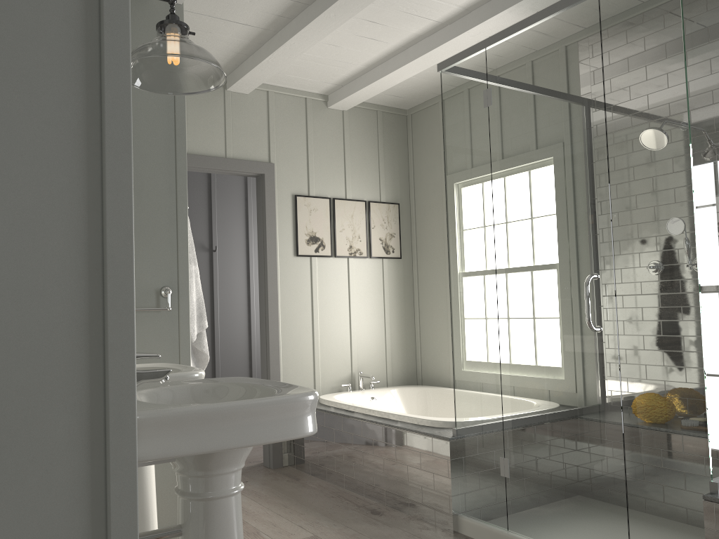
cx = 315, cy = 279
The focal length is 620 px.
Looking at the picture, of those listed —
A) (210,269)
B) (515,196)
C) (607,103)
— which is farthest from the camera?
(210,269)

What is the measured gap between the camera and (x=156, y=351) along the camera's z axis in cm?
299

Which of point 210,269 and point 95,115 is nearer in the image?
point 95,115

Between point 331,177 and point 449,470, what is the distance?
252cm

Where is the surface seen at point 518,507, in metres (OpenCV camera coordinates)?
(0.90, 1.02, 2.76)

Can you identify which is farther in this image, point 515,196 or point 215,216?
point 215,216

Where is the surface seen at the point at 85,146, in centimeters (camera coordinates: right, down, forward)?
(-43, -25, 117)

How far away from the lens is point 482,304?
9.64ft

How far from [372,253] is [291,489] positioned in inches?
77.5

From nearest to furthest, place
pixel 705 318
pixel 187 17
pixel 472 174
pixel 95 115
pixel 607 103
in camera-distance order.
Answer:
pixel 95 115 → pixel 705 318 → pixel 607 103 → pixel 472 174 → pixel 187 17

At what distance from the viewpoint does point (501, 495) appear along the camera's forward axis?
284cm

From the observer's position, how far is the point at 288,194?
461cm

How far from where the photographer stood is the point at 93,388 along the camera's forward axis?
115 cm

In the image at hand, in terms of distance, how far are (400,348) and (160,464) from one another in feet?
8.41

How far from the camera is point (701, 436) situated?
2.10m

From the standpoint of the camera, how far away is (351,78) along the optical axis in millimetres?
4493

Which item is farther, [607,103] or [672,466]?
[607,103]

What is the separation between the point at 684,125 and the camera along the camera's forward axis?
2.14 metres

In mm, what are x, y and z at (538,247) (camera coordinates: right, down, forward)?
(955, -137, 2667)

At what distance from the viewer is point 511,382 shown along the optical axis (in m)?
2.79

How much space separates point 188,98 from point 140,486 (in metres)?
2.79

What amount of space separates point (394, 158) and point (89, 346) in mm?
4302

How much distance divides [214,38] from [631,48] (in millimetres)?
2399
